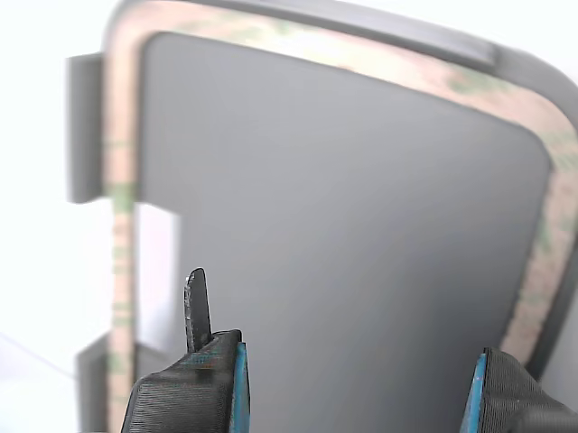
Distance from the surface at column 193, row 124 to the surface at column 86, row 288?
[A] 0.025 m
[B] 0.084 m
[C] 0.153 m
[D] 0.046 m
C
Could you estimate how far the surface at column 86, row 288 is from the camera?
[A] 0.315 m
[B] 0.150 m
A
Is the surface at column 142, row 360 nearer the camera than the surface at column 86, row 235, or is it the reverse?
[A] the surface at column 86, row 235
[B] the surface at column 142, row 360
B
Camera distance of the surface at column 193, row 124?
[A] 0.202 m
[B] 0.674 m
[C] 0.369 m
A
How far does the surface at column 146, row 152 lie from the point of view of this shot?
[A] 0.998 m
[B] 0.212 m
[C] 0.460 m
B
